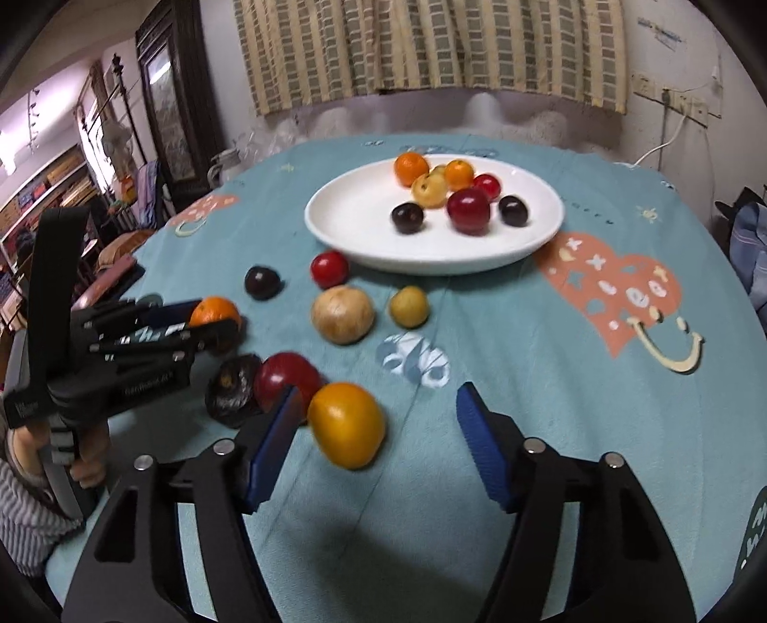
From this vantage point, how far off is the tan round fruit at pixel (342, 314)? Depth: 17.9cm.
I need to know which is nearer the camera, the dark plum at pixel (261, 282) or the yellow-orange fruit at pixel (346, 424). It looks like the yellow-orange fruit is nearer.
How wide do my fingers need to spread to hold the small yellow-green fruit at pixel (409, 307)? Just about 2.7cm.
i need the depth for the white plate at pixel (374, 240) Around 26.9cm.
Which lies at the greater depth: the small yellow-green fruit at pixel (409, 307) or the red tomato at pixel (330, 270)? The red tomato is more distant.
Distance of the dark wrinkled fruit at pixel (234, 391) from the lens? Estimated at 15.5cm.
